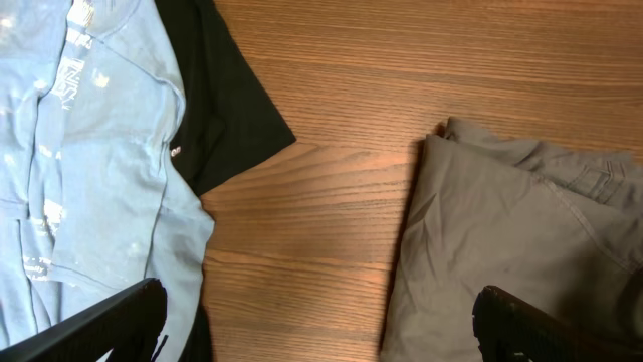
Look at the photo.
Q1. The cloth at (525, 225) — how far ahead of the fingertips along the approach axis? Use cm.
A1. 19.7 centimetres

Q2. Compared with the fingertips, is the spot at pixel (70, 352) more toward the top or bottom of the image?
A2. Bottom

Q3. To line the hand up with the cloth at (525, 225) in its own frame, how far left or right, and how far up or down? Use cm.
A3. Right by 20.0 centimetres; down by 10.7 centimetres

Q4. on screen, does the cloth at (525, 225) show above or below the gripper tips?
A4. Above

